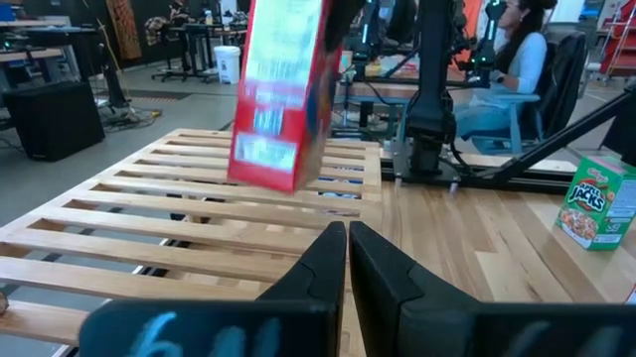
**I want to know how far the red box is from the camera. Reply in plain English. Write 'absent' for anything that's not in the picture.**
The red box has a depth from the camera of 0.19m.

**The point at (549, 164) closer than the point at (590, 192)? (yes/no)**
No.

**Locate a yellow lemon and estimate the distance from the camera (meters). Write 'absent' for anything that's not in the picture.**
absent

